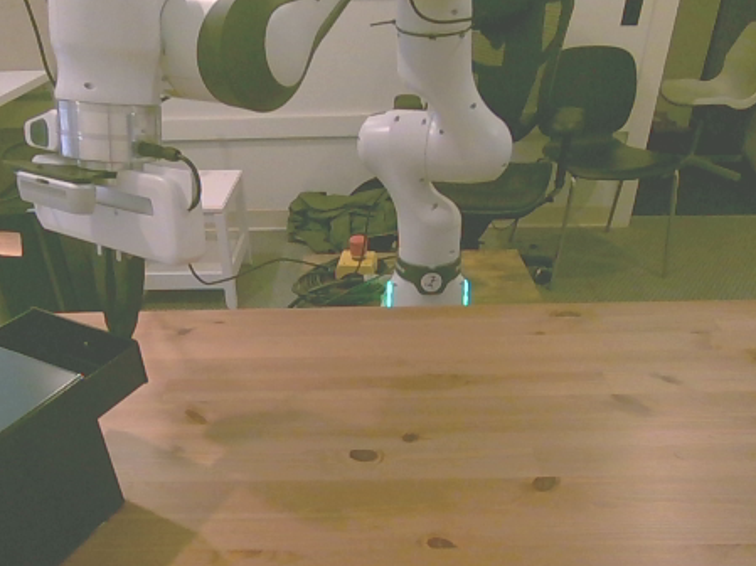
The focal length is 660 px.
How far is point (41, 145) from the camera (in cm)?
58.3
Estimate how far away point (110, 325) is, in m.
0.638
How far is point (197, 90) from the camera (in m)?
0.580
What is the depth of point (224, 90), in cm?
55.2
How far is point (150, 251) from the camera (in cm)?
56.6
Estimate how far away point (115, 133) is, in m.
0.539
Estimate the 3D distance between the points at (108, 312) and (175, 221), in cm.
14.5
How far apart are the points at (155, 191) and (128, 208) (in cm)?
3.9
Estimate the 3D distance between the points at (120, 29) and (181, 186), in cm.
12.4
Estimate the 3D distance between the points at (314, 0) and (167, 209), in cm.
22.5
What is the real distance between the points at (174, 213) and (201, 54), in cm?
13.3
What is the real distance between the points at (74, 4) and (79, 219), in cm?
18.0
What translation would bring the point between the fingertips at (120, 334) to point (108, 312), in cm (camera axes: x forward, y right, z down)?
-1.7, -0.6, -2.0
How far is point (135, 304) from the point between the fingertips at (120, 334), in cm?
3.7
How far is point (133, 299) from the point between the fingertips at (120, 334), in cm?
4.3
